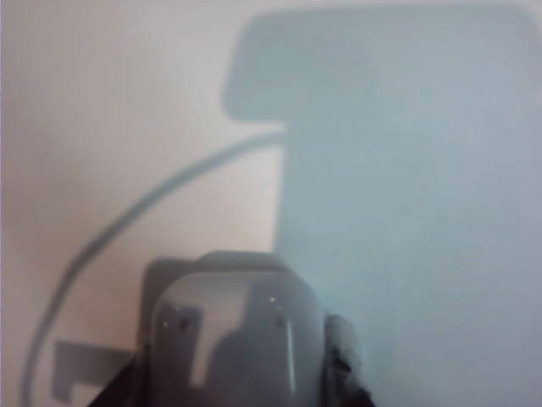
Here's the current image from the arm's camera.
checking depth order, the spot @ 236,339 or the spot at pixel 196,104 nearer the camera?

spot @ 236,339

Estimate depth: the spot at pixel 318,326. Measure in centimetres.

9.8

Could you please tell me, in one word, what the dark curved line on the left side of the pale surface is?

Shadow

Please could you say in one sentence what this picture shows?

A blurry close-up shows a shiny grey, rounded object at the bottom, in front of a pale surface with bluish-grey shadows cast across it.

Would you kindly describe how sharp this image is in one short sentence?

The image is quite blurry, with soft edges throughout.

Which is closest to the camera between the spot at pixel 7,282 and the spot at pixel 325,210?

spot at pixel 325,210

